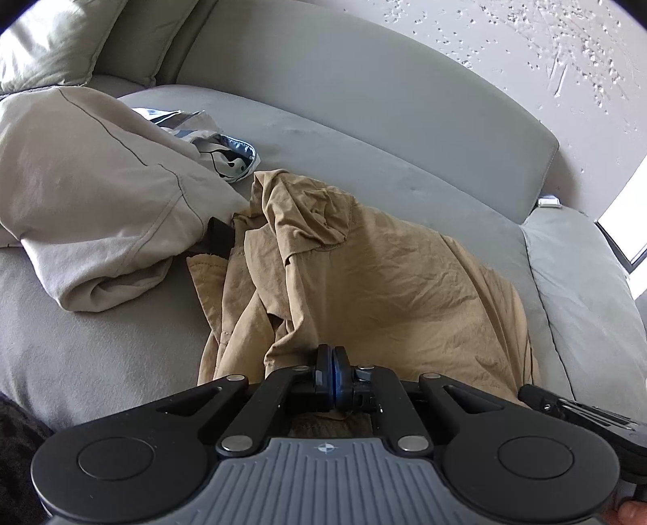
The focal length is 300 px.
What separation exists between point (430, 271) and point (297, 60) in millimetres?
565

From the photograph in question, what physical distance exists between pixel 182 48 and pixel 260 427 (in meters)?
0.79

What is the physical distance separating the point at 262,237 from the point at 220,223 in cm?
4.6

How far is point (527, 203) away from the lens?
1.785 ft

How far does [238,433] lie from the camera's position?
0.201 ft

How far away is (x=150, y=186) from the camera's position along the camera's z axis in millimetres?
151

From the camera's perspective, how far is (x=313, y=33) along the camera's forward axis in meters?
0.47

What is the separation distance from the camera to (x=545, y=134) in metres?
0.49

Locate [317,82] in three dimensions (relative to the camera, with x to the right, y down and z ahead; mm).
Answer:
(-23, -404, 514)

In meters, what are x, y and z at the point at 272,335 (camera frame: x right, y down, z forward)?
(-0.026, 0.025, 0.134)

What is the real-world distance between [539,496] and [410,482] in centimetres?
2.7

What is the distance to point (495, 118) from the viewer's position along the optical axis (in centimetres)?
48.8

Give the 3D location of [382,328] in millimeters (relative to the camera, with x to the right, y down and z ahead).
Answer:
(31, 27, 170)

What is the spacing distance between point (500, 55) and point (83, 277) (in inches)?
32.63

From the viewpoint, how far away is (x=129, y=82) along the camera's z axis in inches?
17.20

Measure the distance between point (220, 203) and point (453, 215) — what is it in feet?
1.17

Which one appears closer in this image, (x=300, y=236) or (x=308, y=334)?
(x=308, y=334)

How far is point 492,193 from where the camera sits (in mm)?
548

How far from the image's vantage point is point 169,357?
13.1 centimetres

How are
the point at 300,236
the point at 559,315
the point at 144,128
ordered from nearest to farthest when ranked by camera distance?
the point at 300,236, the point at 144,128, the point at 559,315

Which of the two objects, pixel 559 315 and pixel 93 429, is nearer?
pixel 93 429

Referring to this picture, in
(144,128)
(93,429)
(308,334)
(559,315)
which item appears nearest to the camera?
(93,429)

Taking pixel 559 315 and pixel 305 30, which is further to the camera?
pixel 305 30
